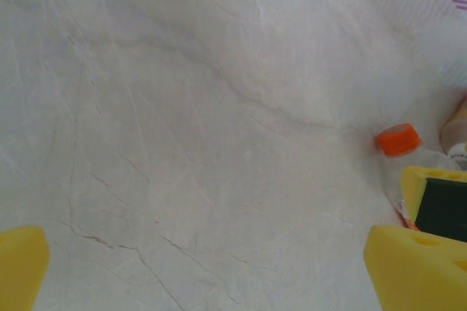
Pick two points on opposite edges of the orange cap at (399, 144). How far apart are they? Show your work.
True size: about 2.7 cm
Edges: (391, 127), (404, 155)
Size in pixels = sqrt((404 - 391)^2 + (155 - 127)^2) = 31 px
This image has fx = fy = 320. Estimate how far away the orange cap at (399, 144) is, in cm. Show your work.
Distance from the camera = focal length * true size / size in pixels = 320 * 2.7 / 31 = 27.9 cm
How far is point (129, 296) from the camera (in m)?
0.163
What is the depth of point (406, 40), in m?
0.348
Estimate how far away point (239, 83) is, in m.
0.219
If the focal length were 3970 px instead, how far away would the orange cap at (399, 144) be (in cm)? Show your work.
Distance from the camera = focal length * true size / size in pixels = 3970 * 2.7 / 31 = 345.8 cm
